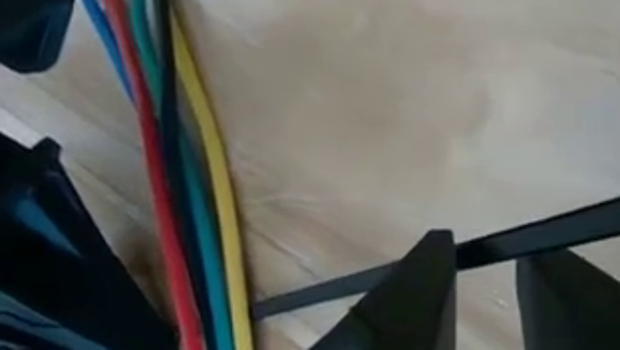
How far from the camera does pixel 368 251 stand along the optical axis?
0.159 meters

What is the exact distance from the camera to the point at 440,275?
0.278 ft

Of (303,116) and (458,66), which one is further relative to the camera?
(303,116)

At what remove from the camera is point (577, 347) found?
2.81 inches

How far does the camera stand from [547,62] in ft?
0.392

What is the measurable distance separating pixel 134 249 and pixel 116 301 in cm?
2.3

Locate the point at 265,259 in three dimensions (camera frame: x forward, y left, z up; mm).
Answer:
(189, 12, -24)

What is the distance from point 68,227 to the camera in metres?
0.225

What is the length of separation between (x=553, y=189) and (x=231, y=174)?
0.104 metres

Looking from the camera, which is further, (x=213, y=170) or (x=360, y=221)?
(x=213, y=170)

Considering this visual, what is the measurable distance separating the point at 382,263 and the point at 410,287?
0.074 meters

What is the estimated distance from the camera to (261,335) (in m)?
0.192

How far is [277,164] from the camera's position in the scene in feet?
0.599

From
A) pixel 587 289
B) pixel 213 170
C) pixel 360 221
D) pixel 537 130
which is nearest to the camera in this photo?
pixel 587 289

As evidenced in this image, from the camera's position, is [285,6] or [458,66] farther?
[285,6]

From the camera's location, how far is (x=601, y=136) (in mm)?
112

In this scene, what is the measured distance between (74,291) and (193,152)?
59 millimetres

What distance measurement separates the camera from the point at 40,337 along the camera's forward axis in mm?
218

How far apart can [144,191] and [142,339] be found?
4.9 centimetres

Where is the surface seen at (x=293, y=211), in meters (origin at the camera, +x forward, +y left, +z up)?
(0.179, 0.004, -0.010)

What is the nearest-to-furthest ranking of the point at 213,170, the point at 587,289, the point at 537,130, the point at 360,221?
the point at 587,289
the point at 537,130
the point at 360,221
the point at 213,170

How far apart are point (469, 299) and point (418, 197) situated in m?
0.025

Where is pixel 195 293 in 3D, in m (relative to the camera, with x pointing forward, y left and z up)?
(0.205, 0.033, -0.035)
